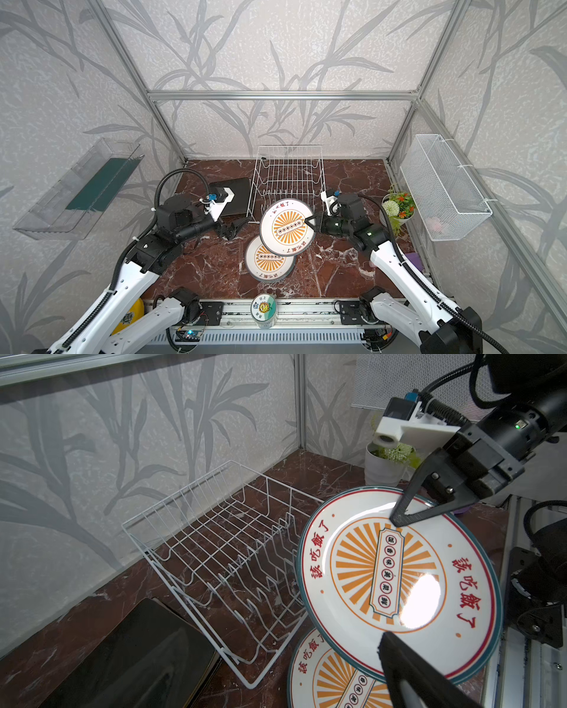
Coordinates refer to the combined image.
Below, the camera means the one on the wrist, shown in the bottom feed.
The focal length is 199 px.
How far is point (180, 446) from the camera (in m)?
0.552
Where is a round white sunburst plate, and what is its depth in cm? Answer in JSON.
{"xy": [398, 580], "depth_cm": 22.0}
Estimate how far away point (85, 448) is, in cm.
41.1
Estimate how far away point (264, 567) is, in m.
0.484
